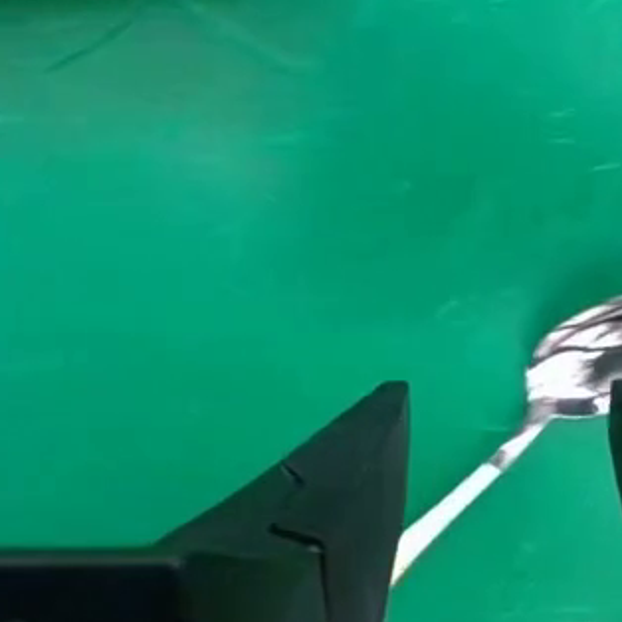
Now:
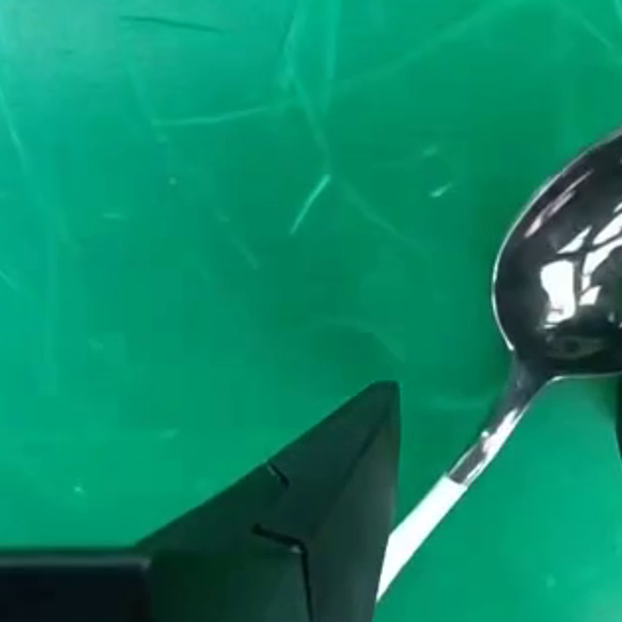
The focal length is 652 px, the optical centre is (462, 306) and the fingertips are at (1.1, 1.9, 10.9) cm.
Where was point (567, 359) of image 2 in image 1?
[567, 404]
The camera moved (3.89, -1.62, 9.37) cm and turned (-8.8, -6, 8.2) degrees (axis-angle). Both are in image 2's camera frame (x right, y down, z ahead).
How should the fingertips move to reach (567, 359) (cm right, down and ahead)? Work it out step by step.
Same point in image 1: (567, 404)
Lens distortion: small
Corrected for the turn = (567, 404) rotated by (8.8, 6, -8.2) degrees = (643, 283)
Shift in x = 643 - 567 = 76 px
Pixels from centre = 643 - 462 = 181 px
Depth = (focal length * move right - pixels from centre * move ahead) / shift = (652 * 3.89 - 181 * 9.37) / 76 = (2536.28 - 1695.97) / 76 = 840.31 / 76 = 11.1 cm
Right of the camera = (x - centre x) * depth / focal length = (567 - 462) * 11.1 / 652 = 1.8 cm
Down from the camera = (y - centre y) * depth / focal length = (359 - 306) * 11.1 / 652 = 0.9 cm
From the fingertips = (right, down, depth) - fingertips = (1.8, 0.9, 11.1) - (1.1, 1.9, 10.9) = (0.7, -1.0, 0.2) cm
Would closing now pinch that exact spot? maybe
